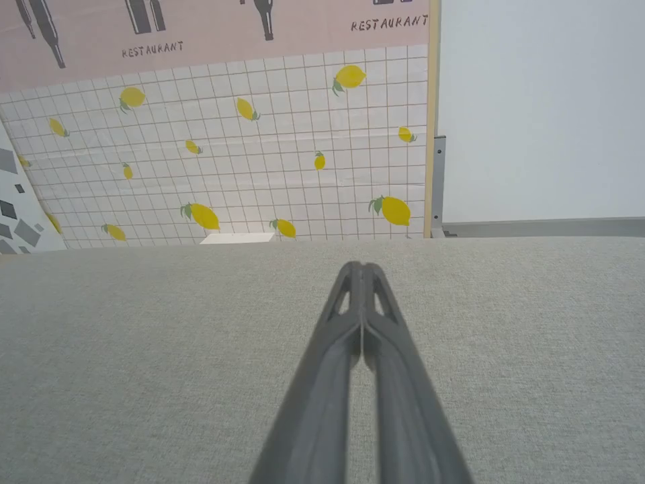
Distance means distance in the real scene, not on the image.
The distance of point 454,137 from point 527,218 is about 37.8 cm.
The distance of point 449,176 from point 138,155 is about 96.1 cm.
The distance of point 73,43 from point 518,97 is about 122.8 cm.
